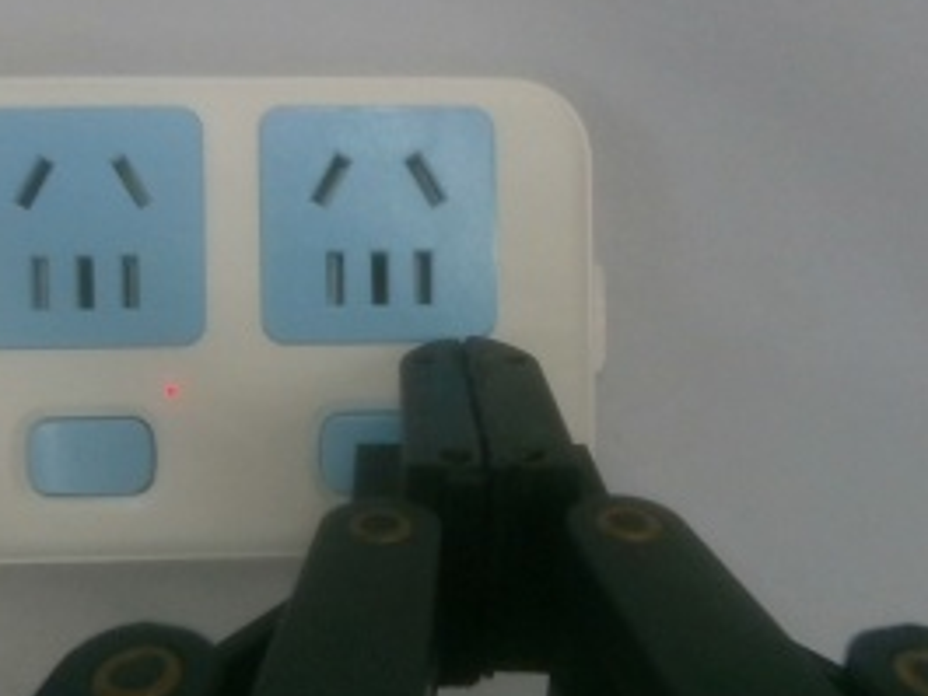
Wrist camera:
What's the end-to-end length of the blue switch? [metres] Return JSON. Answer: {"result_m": 0.018}
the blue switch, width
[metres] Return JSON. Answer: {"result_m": 0.011}
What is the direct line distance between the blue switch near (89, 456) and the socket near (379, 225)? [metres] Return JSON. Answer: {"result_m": 0.053}
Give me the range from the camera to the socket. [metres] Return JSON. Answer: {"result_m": 0.110}
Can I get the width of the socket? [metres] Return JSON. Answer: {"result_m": 0.034}
